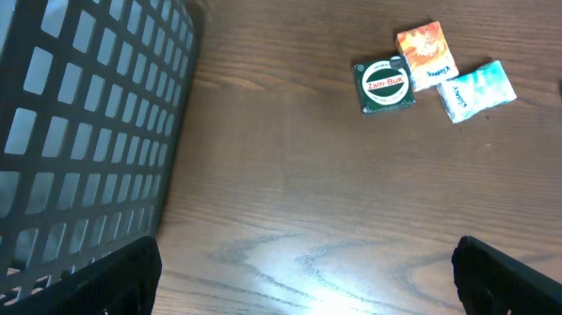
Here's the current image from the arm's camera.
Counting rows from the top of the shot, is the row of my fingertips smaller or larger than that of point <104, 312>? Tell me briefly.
The row number is smaller for the fingertips.

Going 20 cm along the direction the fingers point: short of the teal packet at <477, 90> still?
yes

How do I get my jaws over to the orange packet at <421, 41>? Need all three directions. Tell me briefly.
About 14.3 cm right, 2.3 cm up and 32.0 cm forward.

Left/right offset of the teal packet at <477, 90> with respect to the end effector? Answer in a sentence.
That's 20.3 cm right.

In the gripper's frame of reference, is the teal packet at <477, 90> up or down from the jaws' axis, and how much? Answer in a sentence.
The up/down move of the end effector in its own frame that lines it up with the teal packet at <477, 90> is 2.5 cm down.

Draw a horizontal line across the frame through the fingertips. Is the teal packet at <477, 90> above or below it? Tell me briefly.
The teal packet at <477, 90> appears above the fingertips in the frame.

